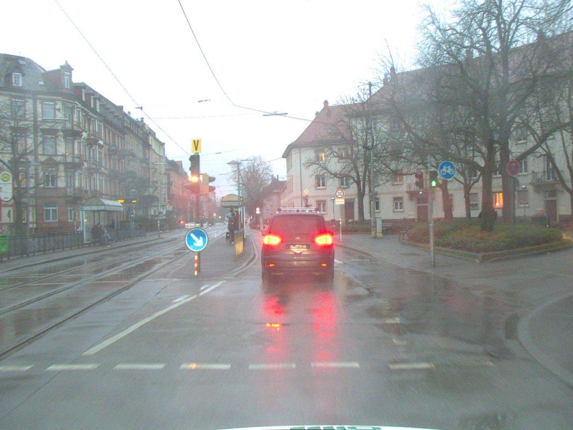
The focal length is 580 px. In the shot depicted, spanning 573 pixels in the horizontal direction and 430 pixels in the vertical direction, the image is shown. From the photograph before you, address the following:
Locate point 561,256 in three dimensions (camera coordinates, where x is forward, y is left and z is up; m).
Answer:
(19.21, -9.27, -1.33)

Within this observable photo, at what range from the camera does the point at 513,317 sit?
8641mm

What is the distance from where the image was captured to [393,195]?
67.8m

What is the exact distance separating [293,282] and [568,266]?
7.84 metres

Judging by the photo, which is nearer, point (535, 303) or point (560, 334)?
point (560, 334)

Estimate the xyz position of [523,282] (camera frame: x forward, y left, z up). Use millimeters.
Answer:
(12493, -5174, -1407)

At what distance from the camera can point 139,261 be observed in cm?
1579

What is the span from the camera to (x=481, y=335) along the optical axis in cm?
741

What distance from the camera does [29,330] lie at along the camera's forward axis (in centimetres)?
838

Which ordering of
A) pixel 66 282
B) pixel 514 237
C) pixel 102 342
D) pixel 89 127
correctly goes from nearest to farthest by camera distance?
pixel 102 342 → pixel 66 282 → pixel 514 237 → pixel 89 127

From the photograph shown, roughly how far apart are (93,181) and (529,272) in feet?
235

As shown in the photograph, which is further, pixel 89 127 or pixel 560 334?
pixel 89 127

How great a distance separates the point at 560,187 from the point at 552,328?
49.6 m

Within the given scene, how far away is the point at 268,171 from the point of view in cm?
1638

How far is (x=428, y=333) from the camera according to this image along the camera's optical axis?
24.8 ft

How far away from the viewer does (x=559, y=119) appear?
87.0 ft

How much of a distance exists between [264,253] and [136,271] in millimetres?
3482

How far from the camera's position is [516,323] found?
27.2ft

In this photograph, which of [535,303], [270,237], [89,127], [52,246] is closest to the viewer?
[535,303]

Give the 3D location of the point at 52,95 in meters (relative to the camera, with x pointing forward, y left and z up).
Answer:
(66.99, 26.81, 13.00)

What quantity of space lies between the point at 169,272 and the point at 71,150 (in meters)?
58.3

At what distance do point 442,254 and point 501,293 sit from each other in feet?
36.0

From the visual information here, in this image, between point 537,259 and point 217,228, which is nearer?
point 217,228
